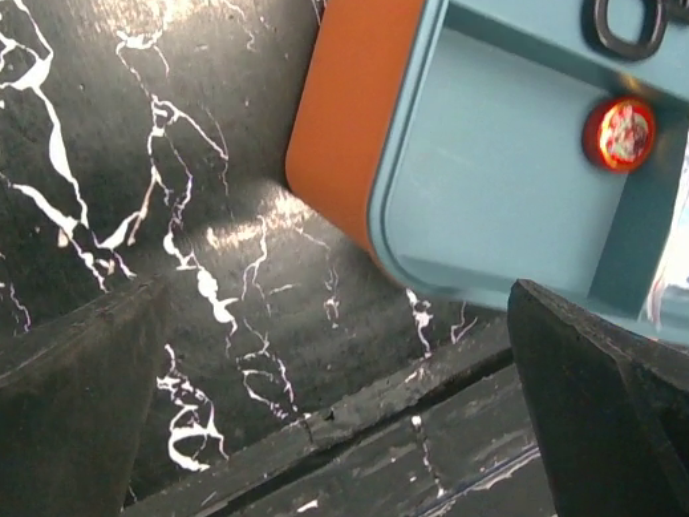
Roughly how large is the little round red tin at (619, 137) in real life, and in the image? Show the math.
Physical size: about 2.5 cm
Edges: (619, 99), (619, 172)
Apparent size = 172 - 99 = 73 px
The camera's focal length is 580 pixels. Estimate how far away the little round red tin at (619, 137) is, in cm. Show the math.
Distance = focal length * physical size / apparent size = 580 * 2.5 / 73 = 19.9 cm
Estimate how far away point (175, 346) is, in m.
0.274
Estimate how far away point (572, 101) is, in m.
0.195
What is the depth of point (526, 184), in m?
0.195
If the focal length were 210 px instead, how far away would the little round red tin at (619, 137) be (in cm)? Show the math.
Distance = focal length * physical size / apparent size = 210 * 2.5 / 73 = 7.2 cm
